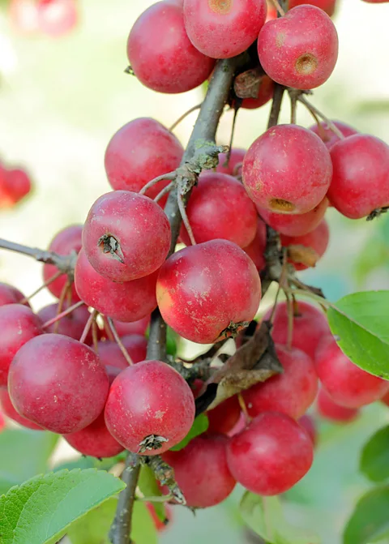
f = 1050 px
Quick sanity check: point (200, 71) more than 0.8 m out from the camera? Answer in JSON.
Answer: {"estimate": false}
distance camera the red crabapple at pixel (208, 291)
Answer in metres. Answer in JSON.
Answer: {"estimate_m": 0.313}
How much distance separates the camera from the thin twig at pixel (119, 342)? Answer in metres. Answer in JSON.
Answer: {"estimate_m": 0.346}
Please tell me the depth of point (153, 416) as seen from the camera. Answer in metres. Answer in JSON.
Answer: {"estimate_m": 0.319}
